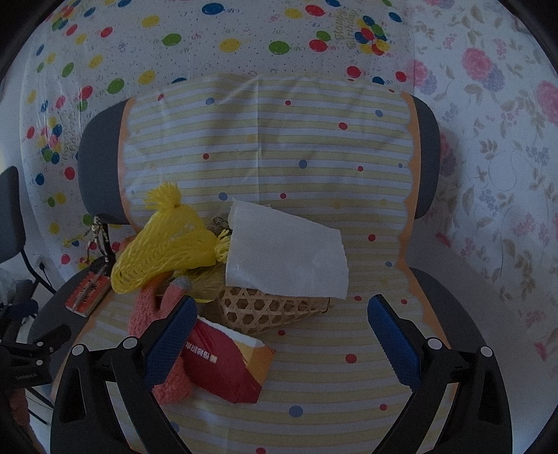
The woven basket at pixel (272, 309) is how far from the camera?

Approx. 0.240 metres

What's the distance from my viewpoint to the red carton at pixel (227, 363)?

Approx. 0.194 metres

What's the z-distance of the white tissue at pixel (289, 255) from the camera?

Approx. 0.271 metres

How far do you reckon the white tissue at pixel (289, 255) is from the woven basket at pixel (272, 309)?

Approx. 0.071 metres

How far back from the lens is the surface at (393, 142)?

Approx. 0.333 metres

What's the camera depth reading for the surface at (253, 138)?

Approx. 0.323 metres

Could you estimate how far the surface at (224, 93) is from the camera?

Approx. 0.313 metres

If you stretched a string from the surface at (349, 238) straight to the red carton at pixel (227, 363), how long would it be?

Approx. 0.301 metres

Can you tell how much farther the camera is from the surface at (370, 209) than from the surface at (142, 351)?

Approx. 0.309 metres

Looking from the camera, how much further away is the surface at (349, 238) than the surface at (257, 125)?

Approx. 0.071 metres

